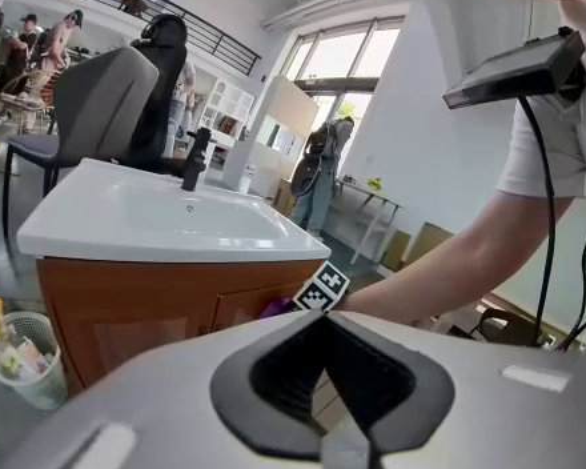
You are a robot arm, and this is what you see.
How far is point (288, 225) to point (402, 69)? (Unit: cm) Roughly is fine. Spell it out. three hundred thirty centimetres
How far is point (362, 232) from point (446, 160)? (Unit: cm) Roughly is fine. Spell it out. one hundred forty centimetres
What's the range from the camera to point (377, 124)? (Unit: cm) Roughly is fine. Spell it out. two hundred fifty-one centimetres
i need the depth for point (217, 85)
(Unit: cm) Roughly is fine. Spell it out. three hundred forty-four centimetres
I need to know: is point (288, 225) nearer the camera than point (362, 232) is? yes
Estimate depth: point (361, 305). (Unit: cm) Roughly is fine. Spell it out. thirty-four centimetres
